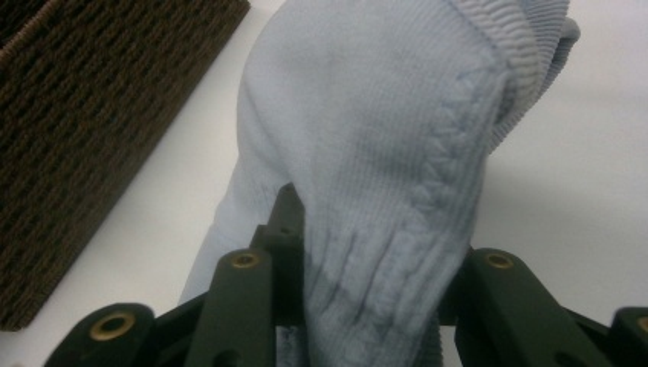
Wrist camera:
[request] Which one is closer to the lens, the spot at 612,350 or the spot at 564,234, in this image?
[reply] The spot at 612,350.
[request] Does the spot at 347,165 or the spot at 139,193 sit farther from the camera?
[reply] The spot at 139,193.
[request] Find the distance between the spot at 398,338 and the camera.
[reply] ~69 mm.
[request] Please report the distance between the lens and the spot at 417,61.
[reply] ~66 mm.
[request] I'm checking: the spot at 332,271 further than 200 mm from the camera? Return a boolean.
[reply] False
